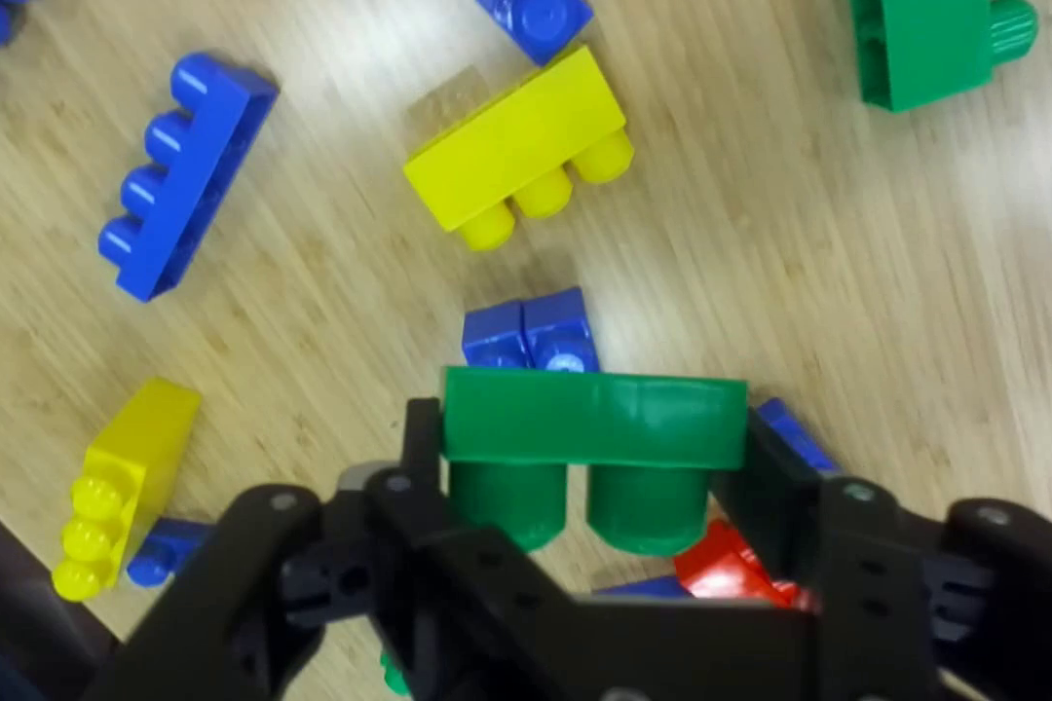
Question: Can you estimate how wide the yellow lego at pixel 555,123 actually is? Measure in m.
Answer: 0.058 meters.

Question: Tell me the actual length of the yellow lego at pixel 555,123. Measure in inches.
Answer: 3.7 inches.

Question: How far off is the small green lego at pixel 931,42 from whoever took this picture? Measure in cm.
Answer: 28.7 centimeters.

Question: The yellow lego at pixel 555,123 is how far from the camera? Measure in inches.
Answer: 12.3 inches.

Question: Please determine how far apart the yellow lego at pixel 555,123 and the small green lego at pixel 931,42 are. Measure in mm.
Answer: 151 millimeters.

